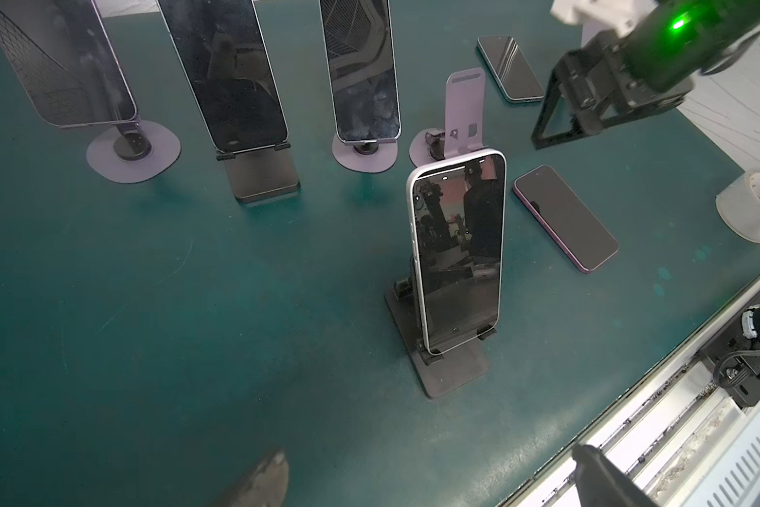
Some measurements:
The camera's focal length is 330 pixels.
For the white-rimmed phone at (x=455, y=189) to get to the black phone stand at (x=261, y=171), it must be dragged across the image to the left.
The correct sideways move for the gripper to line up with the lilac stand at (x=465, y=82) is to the right.
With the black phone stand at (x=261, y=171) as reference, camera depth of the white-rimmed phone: closer.
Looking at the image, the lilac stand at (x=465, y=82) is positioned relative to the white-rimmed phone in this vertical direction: up.
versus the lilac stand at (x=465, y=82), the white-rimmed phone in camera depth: closer
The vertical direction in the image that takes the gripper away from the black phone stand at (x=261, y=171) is down.
